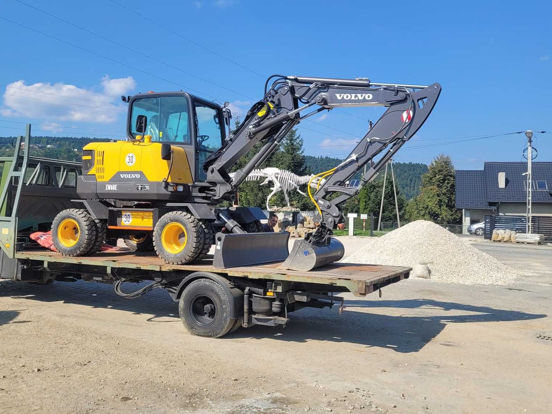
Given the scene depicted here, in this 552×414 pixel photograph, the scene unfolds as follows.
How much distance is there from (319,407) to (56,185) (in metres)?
8.00

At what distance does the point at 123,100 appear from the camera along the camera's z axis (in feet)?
30.3

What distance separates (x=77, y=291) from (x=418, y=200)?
1895 inches

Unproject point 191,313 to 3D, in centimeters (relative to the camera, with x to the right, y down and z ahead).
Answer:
(-117, 148, 747)

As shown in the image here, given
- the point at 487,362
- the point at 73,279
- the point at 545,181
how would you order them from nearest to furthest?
the point at 487,362 < the point at 73,279 < the point at 545,181

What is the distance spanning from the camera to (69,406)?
4.63 m

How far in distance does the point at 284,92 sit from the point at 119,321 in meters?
4.43

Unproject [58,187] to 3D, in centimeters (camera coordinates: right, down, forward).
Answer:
(-432, -39, 1059)

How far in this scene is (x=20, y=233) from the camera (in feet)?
31.7

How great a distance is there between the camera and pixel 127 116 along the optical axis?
911 cm

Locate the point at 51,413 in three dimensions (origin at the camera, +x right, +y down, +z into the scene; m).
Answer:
(-1.88, 1.73, 4.44)

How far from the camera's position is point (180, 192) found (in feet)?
27.2

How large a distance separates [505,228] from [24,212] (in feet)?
109

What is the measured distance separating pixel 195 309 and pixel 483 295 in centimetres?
771

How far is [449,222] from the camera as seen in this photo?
54170mm

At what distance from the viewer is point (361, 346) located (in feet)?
24.2

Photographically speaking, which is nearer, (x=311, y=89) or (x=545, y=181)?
(x=311, y=89)

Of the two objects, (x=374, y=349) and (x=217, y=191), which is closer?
(x=374, y=349)

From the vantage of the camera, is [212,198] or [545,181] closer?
[212,198]

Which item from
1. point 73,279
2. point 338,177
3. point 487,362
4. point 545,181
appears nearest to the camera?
point 487,362

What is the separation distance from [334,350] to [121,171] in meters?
4.29

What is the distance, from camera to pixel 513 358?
709 centimetres

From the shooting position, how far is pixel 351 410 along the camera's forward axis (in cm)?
486
